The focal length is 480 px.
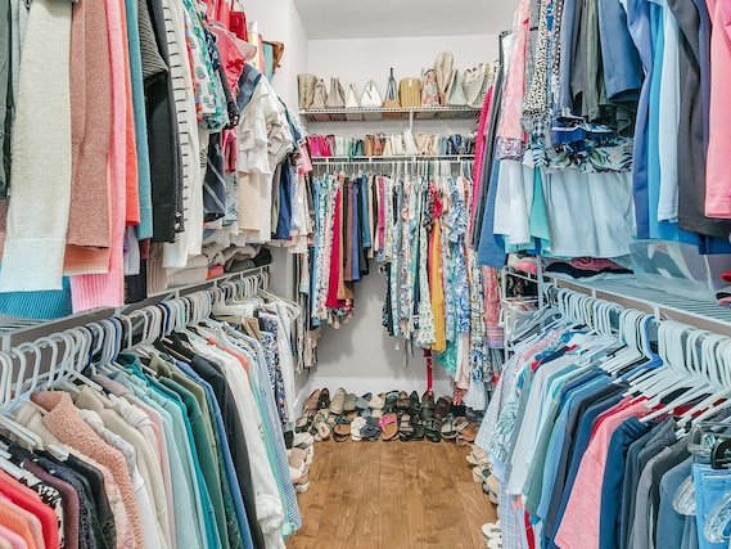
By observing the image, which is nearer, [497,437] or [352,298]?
[497,437]

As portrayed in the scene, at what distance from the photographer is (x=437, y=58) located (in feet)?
10.7

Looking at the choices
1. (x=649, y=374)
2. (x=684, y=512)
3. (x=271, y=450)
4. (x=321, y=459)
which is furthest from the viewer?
(x=321, y=459)

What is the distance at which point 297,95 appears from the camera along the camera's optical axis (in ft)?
10.5

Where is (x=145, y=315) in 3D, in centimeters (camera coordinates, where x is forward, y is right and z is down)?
(133, -61, 11)

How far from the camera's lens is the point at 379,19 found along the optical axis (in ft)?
10.8

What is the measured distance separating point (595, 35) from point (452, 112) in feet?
7.65

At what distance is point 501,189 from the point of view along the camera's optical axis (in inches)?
63.4

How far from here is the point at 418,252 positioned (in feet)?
9.76

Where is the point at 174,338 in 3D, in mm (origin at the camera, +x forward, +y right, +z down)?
(1440, -574, 193)

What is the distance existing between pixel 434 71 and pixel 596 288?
2.25m

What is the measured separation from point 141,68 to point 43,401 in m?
0.66

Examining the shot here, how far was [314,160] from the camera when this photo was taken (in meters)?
3.27

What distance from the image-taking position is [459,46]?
3550mm

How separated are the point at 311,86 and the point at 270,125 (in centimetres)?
155

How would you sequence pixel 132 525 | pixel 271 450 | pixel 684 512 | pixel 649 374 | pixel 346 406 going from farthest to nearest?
pixel 346 406 → pixel 271 450 → pixel 649 374 → pixel 132 525 → pixel 684 512

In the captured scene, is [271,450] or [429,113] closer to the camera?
[271,450]

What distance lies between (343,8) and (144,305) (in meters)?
2.42

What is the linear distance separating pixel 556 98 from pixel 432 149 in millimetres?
2090

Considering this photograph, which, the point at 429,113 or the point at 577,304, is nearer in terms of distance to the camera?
the point at 577,304

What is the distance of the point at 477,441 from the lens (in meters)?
1.72

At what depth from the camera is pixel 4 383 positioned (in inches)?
33.9

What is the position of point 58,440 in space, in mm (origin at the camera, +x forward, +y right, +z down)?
(871, -558, 301)
